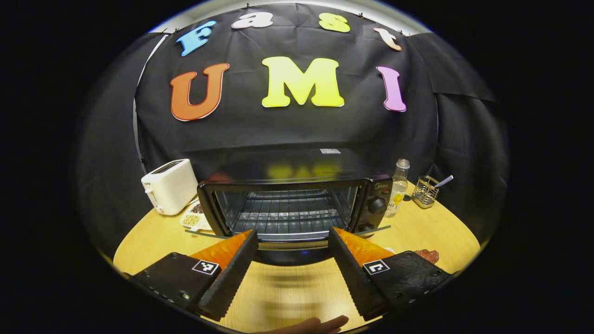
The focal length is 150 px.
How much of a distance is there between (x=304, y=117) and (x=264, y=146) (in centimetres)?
20.2

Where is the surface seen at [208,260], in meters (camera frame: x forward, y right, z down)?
(0.074, -0.062, 0.073)

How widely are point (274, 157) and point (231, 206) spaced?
0.156 meters

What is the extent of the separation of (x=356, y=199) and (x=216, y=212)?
24.1cm

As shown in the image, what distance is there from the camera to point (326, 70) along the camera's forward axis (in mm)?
486

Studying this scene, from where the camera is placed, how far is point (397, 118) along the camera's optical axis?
21.73 inches

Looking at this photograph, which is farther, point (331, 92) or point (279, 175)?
point (331, 92)

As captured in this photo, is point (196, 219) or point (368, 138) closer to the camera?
point (196, 219)

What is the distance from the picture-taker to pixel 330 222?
31.0 cm

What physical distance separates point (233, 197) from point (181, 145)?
482 mm

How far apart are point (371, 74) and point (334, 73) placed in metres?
0.200

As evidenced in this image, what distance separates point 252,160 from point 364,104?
55.2 centimetres

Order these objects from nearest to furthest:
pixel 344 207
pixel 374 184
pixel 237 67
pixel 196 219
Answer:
pixel 374 184, pixel 344 207, pixel 196 219, pixel 237 67

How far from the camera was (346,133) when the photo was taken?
0.571 metres

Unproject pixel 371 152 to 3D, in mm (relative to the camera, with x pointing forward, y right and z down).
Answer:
(604, 345, -91)

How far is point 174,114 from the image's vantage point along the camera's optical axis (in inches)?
18.14

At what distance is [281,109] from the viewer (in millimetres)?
524

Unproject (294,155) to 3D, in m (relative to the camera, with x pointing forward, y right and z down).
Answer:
(0.338, 0.000, -0.038)

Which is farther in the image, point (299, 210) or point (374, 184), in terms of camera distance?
point (299, 210)

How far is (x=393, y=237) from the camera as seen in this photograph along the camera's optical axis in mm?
275

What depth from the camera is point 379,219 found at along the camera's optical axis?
0.773 ft

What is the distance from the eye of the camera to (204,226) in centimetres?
32.5

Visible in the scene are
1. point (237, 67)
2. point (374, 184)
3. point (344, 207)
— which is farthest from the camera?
point (237, 67)
